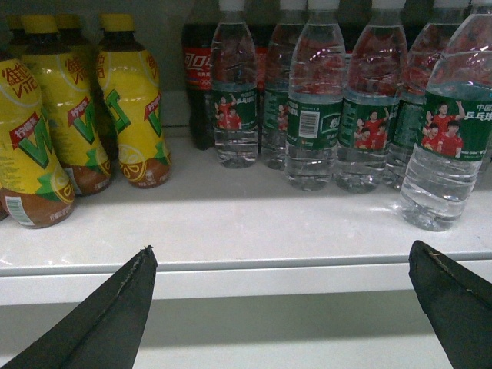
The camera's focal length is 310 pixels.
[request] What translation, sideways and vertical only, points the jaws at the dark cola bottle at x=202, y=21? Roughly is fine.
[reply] Left: 8 cm / up: 6 cm
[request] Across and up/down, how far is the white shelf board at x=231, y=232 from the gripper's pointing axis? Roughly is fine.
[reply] Left: 3 cm / down: 14 cm
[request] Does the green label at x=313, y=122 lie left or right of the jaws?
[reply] Right
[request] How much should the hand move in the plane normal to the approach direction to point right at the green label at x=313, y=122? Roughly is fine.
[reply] Right: 6 cm / down: 4 cm
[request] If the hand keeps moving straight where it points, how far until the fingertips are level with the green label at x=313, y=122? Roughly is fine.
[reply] Roughly 27 cm
